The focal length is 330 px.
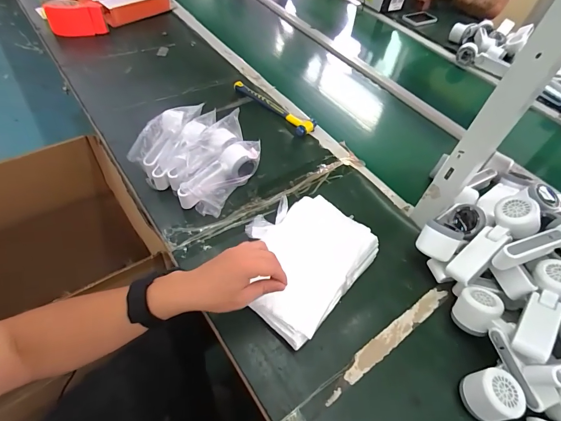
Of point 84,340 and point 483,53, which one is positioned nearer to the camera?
point 84,340

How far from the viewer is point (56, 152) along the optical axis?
2.672ft

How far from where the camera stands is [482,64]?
3.509ft

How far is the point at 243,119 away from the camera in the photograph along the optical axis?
31.34 inches

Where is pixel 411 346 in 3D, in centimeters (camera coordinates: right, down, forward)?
(19.9, 20.5, 49.4)

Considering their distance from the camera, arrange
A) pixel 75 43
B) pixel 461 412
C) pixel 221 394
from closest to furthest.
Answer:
pixel 461 412 → pixel 75 43 → pixel 221 394

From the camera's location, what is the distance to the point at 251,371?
1.470ft

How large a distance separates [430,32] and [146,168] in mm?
1268

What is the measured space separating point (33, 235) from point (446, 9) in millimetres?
1788

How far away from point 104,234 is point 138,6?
72.1 centimetres

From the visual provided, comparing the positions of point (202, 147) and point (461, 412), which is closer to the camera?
point (461, 412)

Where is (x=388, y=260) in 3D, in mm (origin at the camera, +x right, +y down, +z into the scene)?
(192, 89, 581)

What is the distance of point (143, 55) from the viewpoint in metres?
0.915

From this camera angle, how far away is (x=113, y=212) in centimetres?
107.9

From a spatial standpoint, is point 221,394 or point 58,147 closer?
point 58,147

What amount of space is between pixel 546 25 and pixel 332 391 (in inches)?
19.85

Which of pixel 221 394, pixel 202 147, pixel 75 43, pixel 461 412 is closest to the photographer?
pixel 461 412

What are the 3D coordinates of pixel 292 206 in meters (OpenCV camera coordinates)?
(0.020, -0.006, 0.570)

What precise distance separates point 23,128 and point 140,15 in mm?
1175

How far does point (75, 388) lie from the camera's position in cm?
61.6

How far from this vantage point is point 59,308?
39.1 centimetres

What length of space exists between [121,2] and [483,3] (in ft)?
4.581

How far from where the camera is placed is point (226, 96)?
2.763 ft
